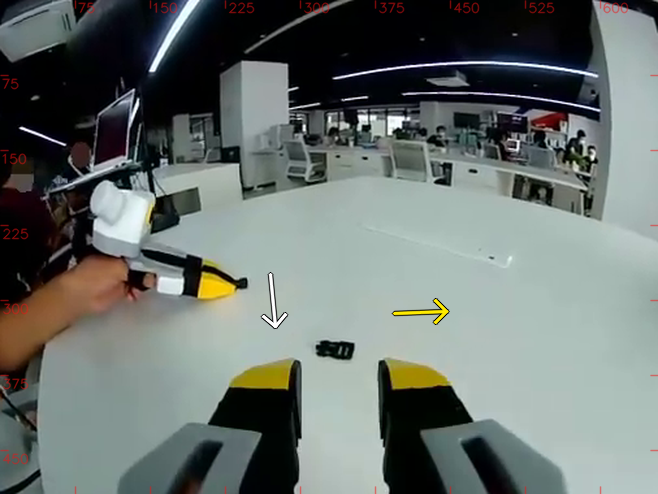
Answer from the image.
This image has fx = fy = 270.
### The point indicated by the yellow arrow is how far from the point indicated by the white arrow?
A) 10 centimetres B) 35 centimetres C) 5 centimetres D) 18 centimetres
D)

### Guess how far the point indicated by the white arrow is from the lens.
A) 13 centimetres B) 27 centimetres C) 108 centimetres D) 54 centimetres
B)

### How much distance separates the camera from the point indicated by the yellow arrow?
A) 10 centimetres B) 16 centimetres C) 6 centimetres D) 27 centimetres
D)

